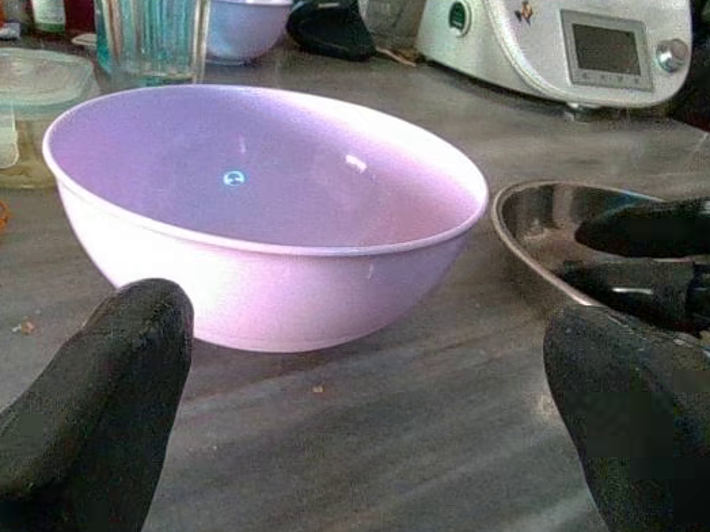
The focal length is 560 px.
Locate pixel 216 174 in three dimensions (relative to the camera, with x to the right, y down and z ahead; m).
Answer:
(-0.059, -0.039, 0.234)

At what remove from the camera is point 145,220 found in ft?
0.44

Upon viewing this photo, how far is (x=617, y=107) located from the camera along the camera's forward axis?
2.025 feet

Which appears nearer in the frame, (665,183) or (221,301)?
(221,301)

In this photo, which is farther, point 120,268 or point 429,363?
point 429,363

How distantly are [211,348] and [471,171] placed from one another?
11.5cm

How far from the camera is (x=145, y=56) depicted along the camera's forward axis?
0.35m

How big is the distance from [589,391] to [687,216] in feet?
0.68

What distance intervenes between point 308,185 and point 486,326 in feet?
0.32

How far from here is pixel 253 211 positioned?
0.24 metres

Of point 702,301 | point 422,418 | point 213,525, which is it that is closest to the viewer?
point 213,525

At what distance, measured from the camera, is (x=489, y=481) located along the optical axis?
16.3 centimetres

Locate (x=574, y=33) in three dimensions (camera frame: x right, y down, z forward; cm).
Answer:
(22.8, -24.2, 59.0)

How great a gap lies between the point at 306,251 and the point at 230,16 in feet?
1.38

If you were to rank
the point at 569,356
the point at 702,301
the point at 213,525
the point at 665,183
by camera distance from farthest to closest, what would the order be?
1. the point at 665,183
2. the point at 702,301
3. the point at 213,525
4. the point at 569,356

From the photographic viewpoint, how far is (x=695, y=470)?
0.216ft

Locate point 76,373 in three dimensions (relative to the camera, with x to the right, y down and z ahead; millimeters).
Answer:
(-34, 13, 66)

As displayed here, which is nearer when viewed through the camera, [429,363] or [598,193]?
[429,363]

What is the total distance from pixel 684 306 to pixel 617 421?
17.4cm

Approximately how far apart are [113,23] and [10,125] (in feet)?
0.49

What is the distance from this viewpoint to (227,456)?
152 mm

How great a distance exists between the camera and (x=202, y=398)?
6.64 inches

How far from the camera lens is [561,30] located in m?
0.58
